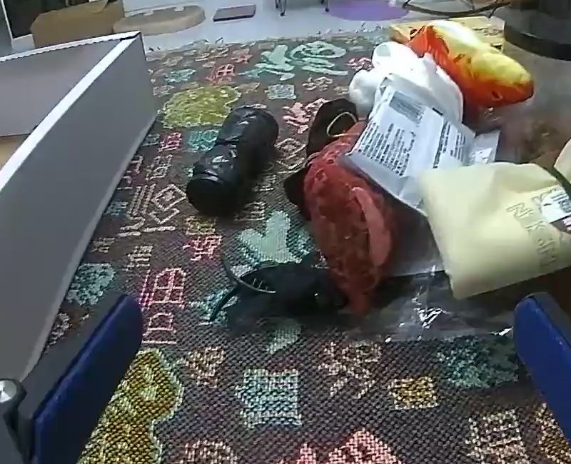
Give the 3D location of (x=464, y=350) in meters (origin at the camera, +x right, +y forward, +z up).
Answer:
(0.101, 0.233, -0.071)

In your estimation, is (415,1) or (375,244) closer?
(375,244)

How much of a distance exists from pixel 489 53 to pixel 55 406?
1.149 ft

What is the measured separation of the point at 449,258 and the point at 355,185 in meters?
0.06

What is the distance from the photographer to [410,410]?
0.21 meters

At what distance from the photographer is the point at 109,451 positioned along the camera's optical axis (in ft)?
0.68

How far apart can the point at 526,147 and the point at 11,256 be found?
408 millimetres

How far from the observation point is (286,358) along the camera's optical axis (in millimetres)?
245

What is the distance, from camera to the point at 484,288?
18.8 centimetres

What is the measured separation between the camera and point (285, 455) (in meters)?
0.20

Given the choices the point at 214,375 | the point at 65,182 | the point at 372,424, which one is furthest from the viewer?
the point at 65,182

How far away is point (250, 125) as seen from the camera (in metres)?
0.37

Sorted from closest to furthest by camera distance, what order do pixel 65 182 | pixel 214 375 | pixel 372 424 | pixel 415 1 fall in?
pixel 372 424 → pixel 214 375 → pixel 65 182 → pixel 415 1

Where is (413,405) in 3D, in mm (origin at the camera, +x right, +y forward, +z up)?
(65, 213, -93)

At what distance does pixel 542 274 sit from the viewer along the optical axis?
0.18 m

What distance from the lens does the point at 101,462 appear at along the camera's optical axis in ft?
0.66

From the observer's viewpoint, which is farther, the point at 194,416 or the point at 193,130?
the point at 193,130

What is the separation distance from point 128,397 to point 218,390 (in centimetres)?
5.4

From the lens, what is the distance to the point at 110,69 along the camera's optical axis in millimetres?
356

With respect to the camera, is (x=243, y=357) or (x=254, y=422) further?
(x=243, y=357)

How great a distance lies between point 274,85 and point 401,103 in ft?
0.81

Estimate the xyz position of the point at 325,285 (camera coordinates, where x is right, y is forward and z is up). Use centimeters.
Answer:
(2.2, 24.9, -3.0)

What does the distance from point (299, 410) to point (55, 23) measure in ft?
10.22
